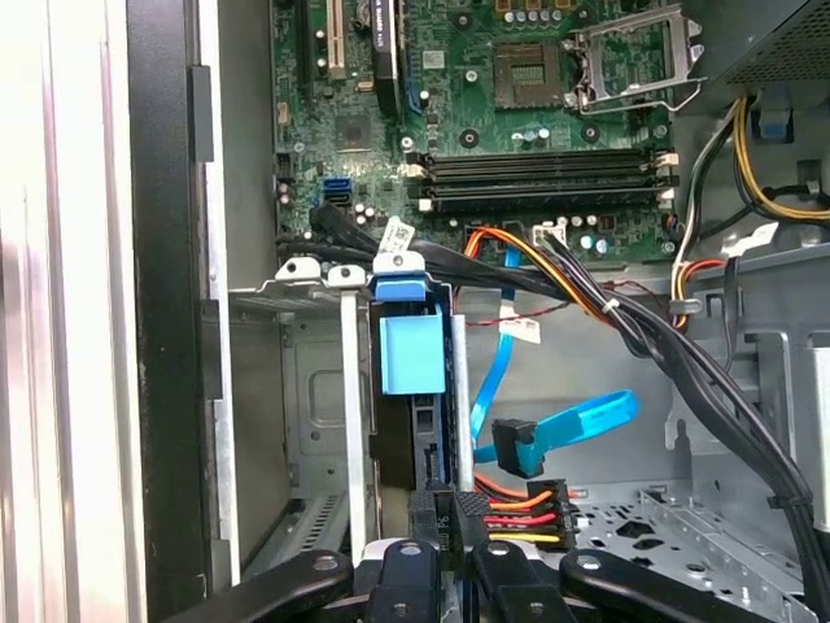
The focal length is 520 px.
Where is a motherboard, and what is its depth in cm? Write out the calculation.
Position in the image: (431, 113)
Edges: (275, 132), (671, 132)
Span in the image = 671 - 275 = 396 px
True span ≈ 24.4 cm
Depth = focal length × true span / span in the image = 520 × 24.4 / 396 = 32.0 cm
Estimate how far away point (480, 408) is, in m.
0.258
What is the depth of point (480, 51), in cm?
31.8
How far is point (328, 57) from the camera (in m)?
0.305
